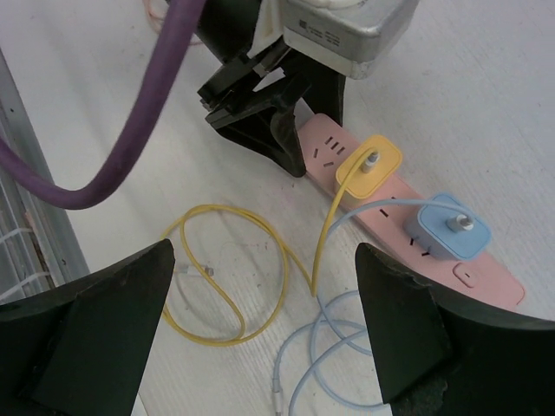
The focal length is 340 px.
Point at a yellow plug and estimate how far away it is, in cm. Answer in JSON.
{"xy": [384, 160], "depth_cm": 21.9}
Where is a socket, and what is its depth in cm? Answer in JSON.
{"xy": [482, 279], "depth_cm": 23.7}
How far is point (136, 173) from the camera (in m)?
0.318
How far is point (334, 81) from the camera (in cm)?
23.6
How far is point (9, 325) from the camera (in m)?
0.061
